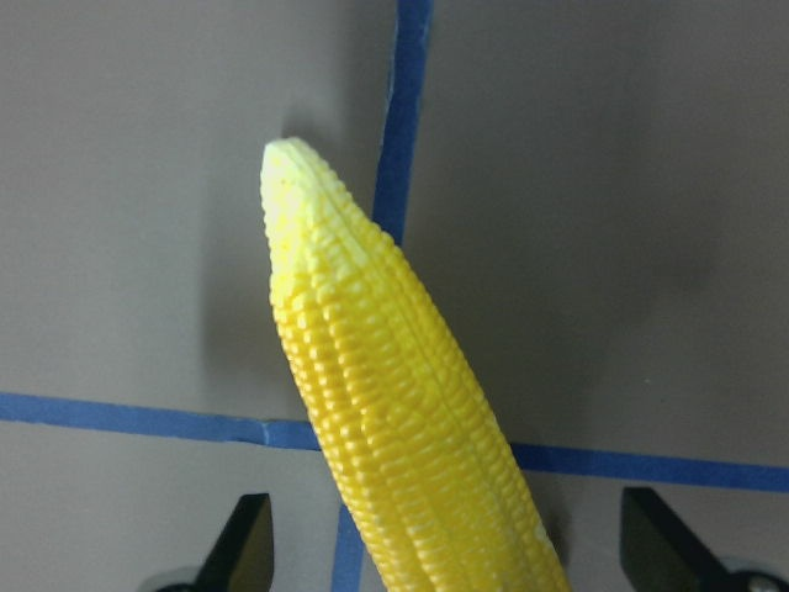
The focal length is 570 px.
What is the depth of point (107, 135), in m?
0.171
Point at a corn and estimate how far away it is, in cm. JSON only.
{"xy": [396, 394], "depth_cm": 14.7}
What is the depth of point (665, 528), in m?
0.122
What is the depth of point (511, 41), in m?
0.166
